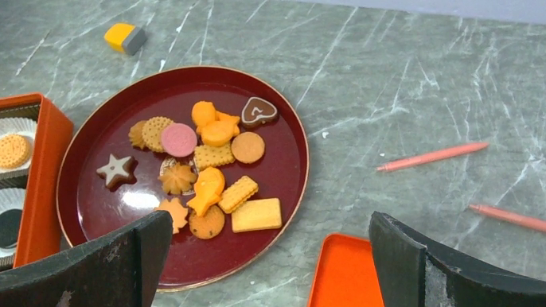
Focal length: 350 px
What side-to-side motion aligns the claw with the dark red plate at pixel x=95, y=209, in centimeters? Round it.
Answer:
left by 22
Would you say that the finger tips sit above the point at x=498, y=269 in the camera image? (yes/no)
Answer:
yes
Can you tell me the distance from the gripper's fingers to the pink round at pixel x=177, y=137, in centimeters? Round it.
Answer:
32
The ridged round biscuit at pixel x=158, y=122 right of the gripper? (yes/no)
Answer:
no
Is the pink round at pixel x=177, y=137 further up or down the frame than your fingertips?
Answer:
up
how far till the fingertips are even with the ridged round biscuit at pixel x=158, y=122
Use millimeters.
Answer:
253
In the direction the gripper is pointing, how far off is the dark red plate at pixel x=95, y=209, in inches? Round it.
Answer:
6
